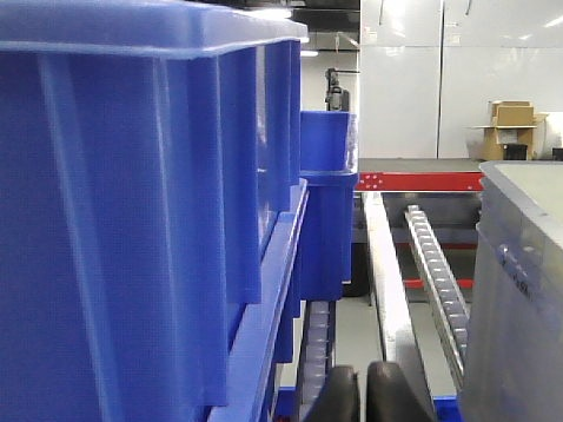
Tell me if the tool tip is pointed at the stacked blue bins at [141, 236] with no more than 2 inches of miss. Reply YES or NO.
NO
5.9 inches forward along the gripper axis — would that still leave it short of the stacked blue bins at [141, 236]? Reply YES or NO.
NO
